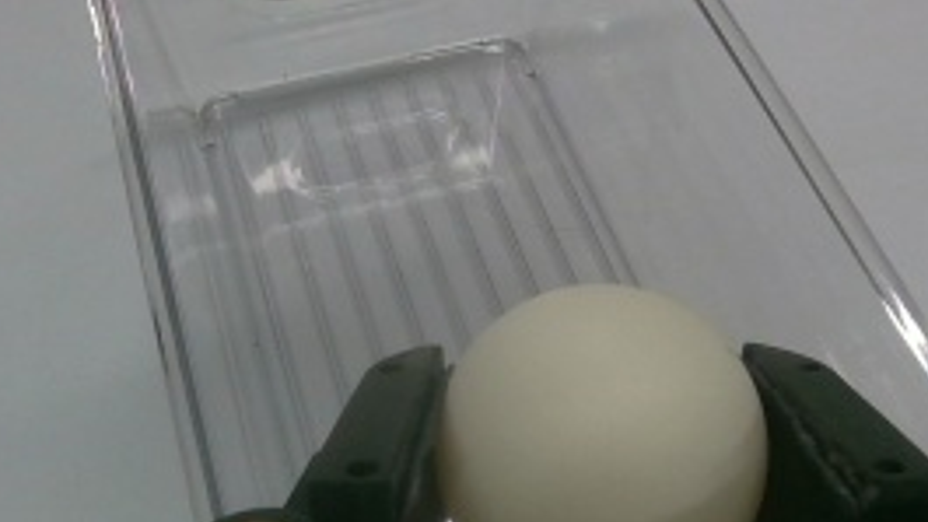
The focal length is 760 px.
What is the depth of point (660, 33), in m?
0.226
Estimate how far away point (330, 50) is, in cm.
21.4
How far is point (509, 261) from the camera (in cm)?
19.2
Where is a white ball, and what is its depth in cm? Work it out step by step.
Location: (558, 499)
Opposite edges: (439, 451), (765, 451)
Apparent span = 765 - 439 = 326 px
Physical span ≈ 3.7 cm
Distance from the camera = focal length · physical span / apparent span = 760 · 3.7 / 326 = 8.6 cm
